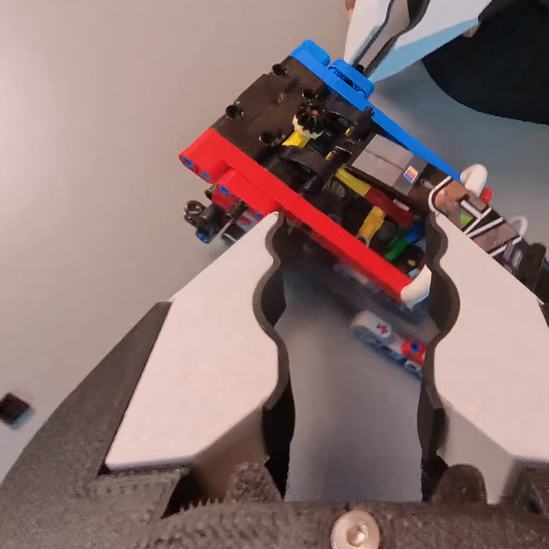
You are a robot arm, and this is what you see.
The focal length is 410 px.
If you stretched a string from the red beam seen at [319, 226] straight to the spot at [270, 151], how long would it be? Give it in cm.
~3.6 cm
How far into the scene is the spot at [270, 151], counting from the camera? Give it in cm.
~16.3 cm
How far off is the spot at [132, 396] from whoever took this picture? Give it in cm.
~7.9 cm
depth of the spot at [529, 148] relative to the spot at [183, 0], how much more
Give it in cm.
~3.9 cm
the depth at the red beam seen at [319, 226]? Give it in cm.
~15.5 cm
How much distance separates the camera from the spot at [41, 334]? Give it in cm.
~17.4 cm
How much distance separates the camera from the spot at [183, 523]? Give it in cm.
~5.6 cm
